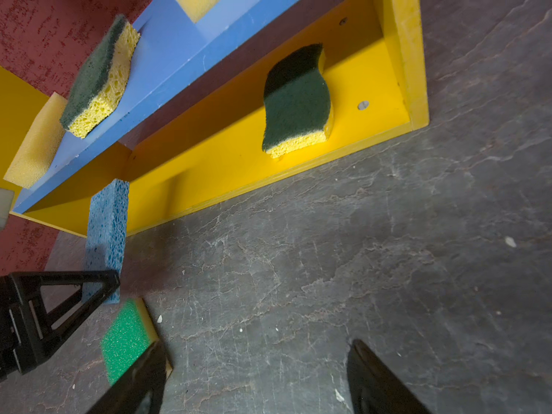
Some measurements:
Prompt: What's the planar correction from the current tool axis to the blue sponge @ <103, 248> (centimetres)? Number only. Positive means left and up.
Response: (15.4, -5.2)

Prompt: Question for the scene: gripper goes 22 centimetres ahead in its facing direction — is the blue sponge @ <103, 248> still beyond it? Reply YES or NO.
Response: NO

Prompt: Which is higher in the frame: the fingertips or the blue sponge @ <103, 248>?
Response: the blue sponge @ <103, 248>

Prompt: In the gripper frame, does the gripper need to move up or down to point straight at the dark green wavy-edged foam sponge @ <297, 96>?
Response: up

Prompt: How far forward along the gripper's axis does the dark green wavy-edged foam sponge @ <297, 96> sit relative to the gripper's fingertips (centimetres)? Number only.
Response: 20.9

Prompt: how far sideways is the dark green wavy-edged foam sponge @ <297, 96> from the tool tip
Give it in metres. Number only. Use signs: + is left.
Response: -0.043

